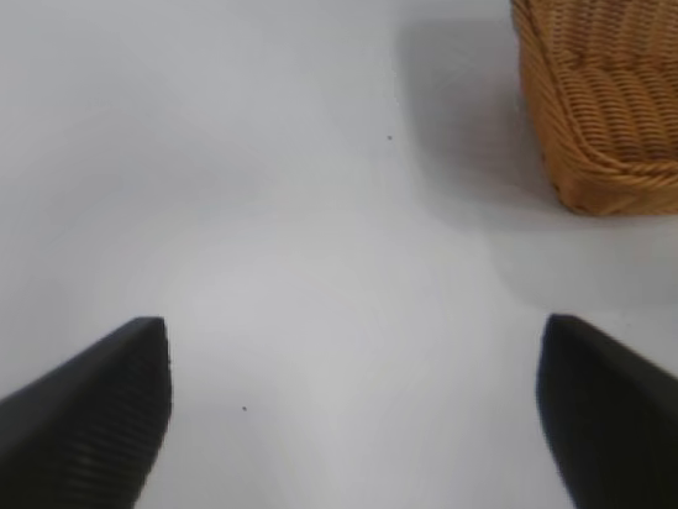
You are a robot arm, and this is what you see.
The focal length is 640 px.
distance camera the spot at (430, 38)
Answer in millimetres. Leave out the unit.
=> 512
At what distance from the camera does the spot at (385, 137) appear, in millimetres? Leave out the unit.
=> 459
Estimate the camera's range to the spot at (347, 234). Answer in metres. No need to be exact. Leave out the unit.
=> 0.42
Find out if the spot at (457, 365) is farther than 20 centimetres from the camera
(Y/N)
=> Y.
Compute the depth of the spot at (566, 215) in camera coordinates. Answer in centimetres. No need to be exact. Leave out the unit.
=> 43
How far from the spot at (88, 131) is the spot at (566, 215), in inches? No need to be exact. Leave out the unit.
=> 13
